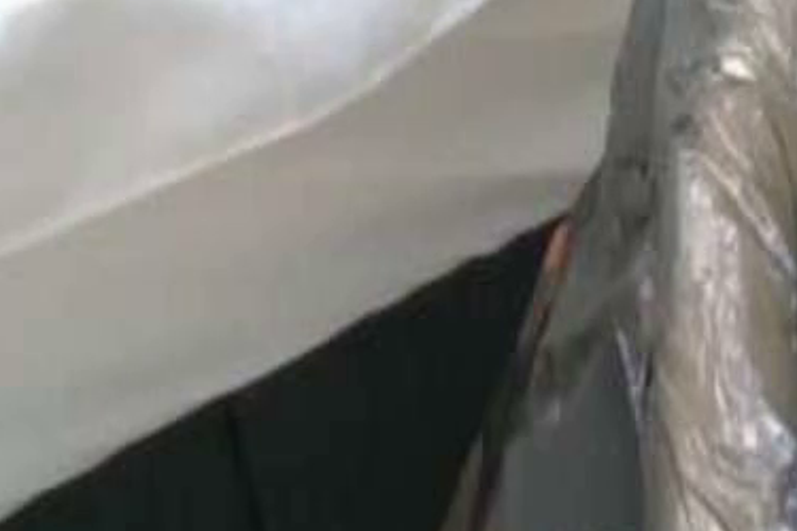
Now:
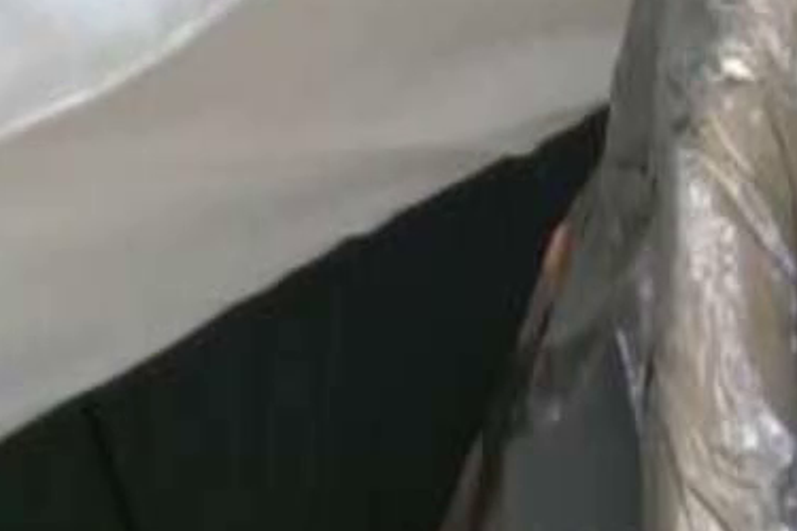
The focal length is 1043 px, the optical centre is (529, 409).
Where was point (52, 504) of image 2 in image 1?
[189, 495]
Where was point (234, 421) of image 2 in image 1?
[357, 424]
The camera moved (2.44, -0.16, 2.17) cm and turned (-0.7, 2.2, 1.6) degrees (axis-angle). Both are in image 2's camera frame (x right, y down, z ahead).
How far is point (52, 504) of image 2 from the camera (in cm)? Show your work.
In image 1: (189, 495)
Lens distortion: small, but non-square pixels can throw off triangulation
Estimated depth ≈ 35.3 cm
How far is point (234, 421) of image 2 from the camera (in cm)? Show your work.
In image 1: (357, 424)
Lens distortion: small
Without the rotation = (357, 424) rotated by (0.7, -2.2, -1.6) degrees = (316, 417)
Parallax in x = 316 − 234 = 82 px
Pixels from centre = 316 − 529 = -213 px
Depth = (focal length × move right − pixels from centre × move ahead) / parallax = (1043 × 2.44 − (-213) × 2.17) / 82 = (2544.92 − (-462.21)) / 82 = 3007.13 / 82 = 36.7 cm
